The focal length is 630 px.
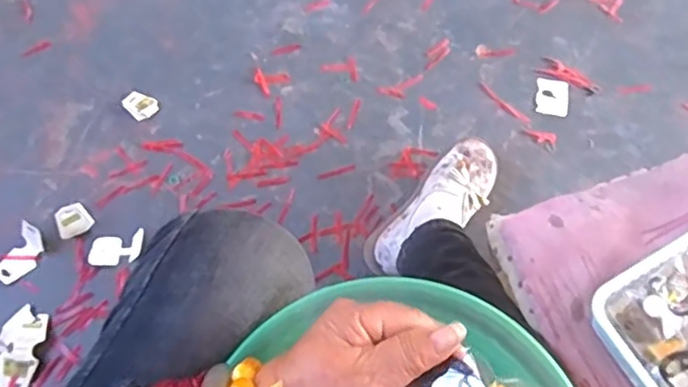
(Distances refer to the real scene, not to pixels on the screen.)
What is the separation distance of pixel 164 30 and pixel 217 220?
2.439ft

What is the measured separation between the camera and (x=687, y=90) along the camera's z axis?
1.037 meters

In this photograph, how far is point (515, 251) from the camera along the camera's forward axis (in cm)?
60.7

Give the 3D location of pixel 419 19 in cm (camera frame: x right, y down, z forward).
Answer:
(13.1, -30.3, 106.6)

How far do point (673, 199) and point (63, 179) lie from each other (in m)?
0.817

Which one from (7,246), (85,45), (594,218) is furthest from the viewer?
(85,45)

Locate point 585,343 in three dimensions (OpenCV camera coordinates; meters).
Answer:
(0.215, 0.132, 0.572)

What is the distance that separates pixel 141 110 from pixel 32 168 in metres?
0.181

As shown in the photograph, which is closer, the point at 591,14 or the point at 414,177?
the point at 414,177

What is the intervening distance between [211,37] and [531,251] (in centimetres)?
70.2

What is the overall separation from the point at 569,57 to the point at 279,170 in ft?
1.759

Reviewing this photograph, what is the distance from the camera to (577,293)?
58.7 centimetres

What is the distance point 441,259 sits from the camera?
73.6cm

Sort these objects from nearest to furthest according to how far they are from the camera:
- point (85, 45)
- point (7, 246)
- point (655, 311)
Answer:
1. point (655, 311)
2. point (7, 246)
3. point (85, 45)

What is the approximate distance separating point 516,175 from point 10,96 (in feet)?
2.711

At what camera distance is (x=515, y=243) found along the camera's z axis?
1.995 ft

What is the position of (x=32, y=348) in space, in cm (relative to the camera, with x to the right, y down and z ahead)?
(-39.9, 19.6, 83.2)

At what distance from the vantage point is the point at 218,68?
104.8 cm

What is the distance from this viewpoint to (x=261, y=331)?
1.339 feet

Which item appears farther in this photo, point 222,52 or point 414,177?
point 222,52

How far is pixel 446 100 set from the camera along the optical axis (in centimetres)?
99.9

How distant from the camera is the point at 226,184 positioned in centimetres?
93.6

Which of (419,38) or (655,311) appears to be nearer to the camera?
(655,311)
